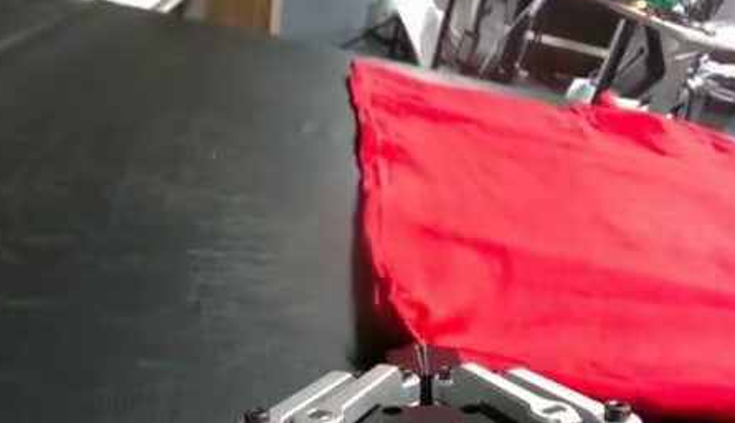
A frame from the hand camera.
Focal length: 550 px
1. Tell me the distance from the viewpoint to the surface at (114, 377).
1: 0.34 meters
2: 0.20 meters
2
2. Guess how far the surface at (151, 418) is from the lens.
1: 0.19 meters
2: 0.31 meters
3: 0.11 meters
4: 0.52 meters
1
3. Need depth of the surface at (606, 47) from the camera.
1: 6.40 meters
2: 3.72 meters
2
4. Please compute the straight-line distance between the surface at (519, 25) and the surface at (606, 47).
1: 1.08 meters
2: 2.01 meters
2
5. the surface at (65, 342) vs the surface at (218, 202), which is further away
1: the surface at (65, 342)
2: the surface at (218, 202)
2
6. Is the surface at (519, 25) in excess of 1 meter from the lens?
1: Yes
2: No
1
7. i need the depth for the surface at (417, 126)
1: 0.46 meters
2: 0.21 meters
1
